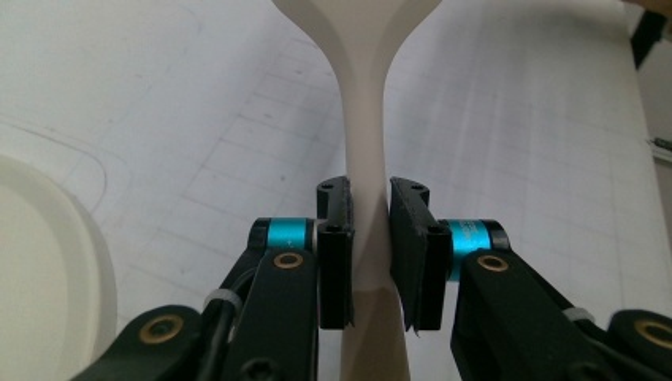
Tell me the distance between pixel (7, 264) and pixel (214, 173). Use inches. I get 3.5in.
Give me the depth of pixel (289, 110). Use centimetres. 20.6cm.
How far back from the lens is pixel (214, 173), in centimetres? It's about 18.0cm away.
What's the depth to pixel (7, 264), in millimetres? It's 138mm away.
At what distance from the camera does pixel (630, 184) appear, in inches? I'd say 7.6in.
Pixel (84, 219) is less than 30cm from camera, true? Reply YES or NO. YES
